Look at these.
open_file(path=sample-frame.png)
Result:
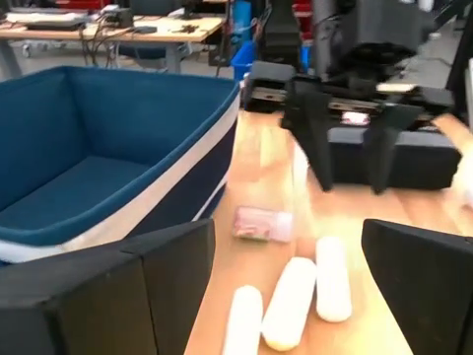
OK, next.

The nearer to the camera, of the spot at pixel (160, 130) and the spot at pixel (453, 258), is the spot at pixel (453, 258).
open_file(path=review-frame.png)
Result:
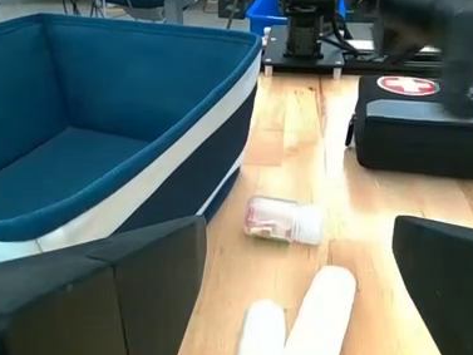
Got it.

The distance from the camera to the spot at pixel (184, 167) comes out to 262mm.
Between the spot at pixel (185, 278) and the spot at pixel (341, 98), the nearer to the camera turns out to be the spot at pixel (185, 278).
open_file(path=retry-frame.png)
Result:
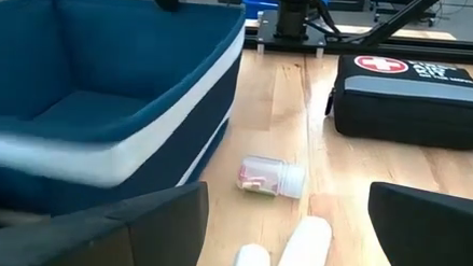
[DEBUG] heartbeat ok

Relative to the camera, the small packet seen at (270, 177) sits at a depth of 326mm.
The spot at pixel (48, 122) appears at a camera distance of 437mm.
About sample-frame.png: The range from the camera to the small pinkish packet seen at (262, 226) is 335mm.
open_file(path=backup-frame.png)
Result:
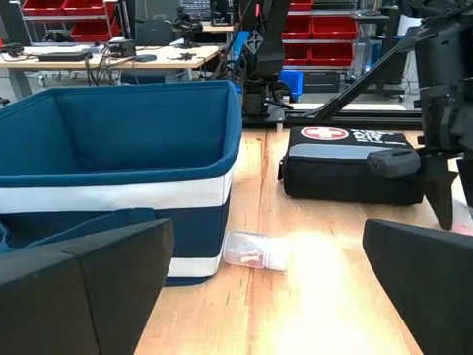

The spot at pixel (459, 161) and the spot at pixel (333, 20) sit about 3599mm from each other.
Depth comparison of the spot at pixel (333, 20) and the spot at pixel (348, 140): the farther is the spot at pixel (333, 20).
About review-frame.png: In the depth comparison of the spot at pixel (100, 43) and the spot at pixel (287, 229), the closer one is the spot at pixel (287, 229).
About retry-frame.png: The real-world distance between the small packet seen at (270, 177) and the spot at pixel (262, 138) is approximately 98mm.
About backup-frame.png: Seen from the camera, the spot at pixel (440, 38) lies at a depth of 298mm.
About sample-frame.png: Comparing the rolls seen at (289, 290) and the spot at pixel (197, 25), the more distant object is the spot at pixel (197, 25).
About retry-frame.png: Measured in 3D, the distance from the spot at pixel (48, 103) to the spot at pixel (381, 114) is 409mm.
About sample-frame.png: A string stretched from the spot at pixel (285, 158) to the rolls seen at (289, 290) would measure 260mm.
